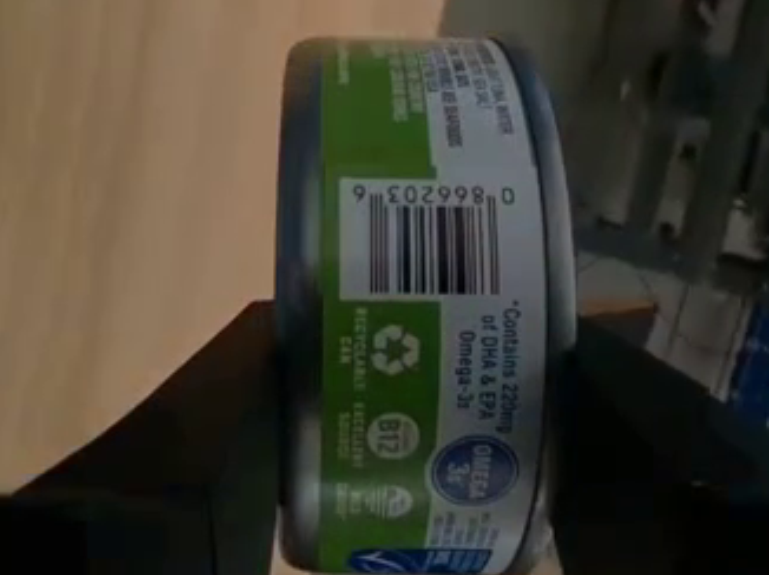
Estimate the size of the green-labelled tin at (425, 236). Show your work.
Real size ≈ 6.5 cm
Edge pixels: (425, 41), (425, 573)
Size in the image = 573 − 41 = 532 px
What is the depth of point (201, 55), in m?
0.22
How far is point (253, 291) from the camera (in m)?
0.26
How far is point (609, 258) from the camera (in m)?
2.55
